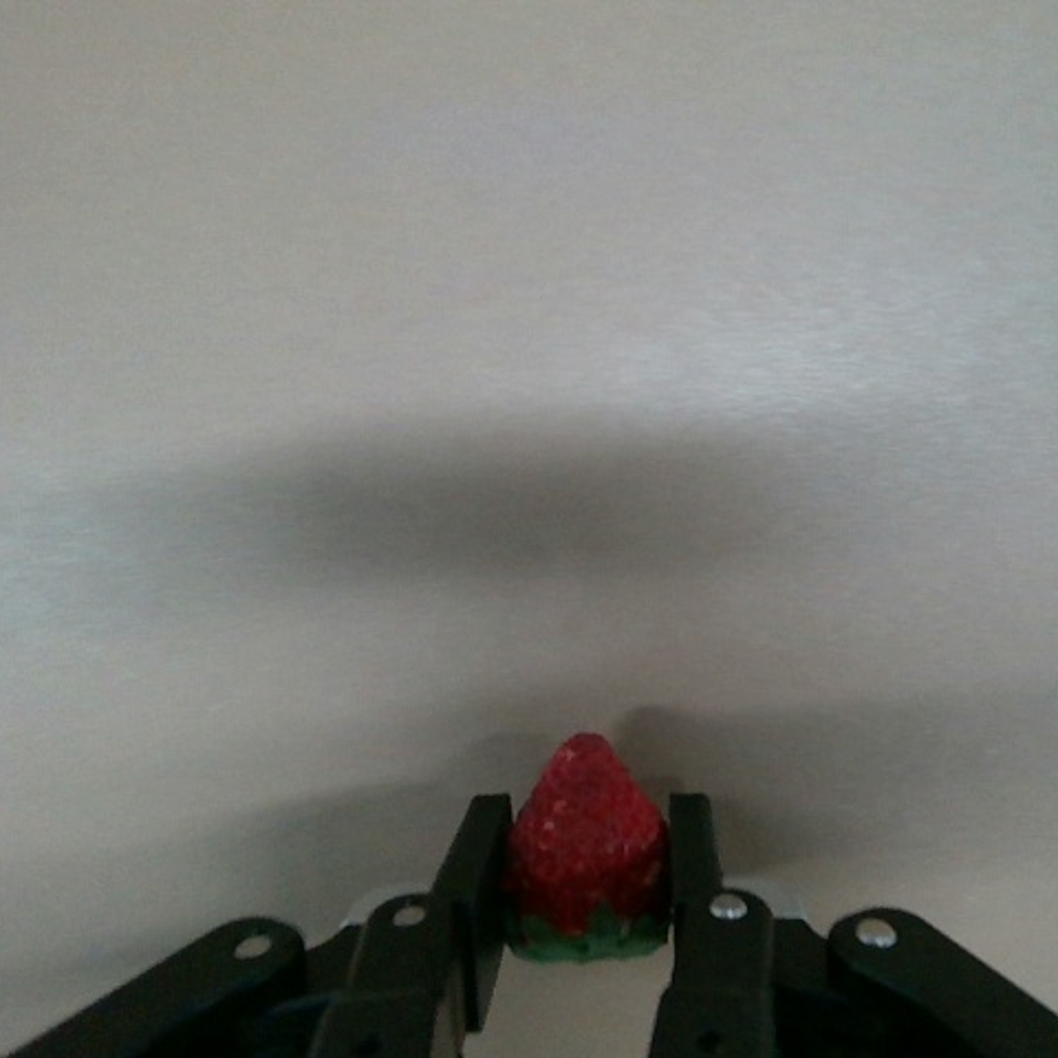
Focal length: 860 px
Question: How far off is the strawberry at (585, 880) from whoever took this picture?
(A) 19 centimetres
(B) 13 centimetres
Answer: B

